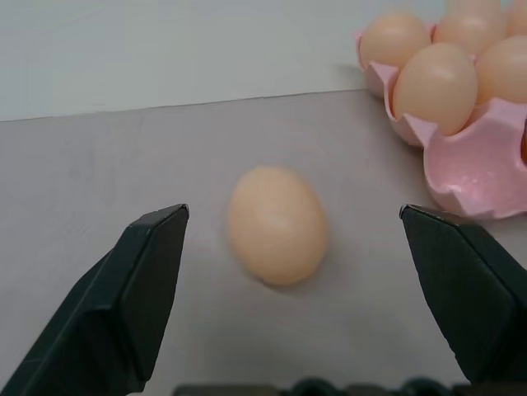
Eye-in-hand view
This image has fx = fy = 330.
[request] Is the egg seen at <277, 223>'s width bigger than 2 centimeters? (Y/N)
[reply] Y
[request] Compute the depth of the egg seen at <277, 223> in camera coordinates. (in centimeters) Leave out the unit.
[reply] 12
